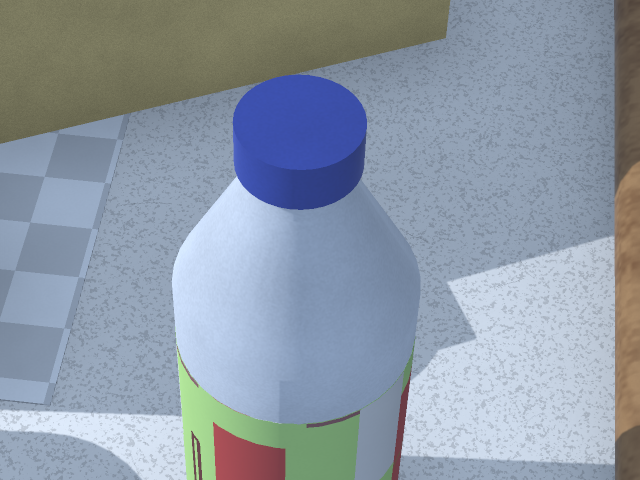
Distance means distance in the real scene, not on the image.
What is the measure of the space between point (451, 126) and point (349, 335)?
0.252 metres

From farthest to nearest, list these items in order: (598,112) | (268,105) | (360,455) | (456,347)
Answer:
1. (598,112)
2. (456,347)
3. (360,455)
4. (268,105)

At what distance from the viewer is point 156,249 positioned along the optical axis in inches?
21.75

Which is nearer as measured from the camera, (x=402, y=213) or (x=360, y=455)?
(x=360, y=455)

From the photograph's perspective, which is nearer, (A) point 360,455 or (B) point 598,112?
(A) point 360,455

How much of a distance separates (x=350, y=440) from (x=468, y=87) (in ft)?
0.848

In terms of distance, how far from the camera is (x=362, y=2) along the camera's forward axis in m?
0.598

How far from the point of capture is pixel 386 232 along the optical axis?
0.365m

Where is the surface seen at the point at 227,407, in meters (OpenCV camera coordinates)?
(-0.023, 0.042, 0.377)

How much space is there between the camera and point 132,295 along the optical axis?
1.766 ft

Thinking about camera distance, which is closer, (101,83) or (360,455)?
(360,455)

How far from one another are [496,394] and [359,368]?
0.161 metres

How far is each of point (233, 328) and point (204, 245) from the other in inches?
0.85

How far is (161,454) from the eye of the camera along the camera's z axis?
1.626 feet

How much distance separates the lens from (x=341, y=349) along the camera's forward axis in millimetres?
359

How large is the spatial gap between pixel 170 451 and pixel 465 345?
0.359ft

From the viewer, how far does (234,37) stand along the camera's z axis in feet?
1.926

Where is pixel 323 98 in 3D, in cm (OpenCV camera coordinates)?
(0.1, -3.2, 34.2)

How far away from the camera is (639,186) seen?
546 millimetres

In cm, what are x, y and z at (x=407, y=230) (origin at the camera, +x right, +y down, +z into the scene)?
(3.2, -0.4, 56.2)

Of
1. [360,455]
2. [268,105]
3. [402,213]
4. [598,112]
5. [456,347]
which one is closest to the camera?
[268,105]

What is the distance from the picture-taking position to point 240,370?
0.362 m

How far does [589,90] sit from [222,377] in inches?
11.57
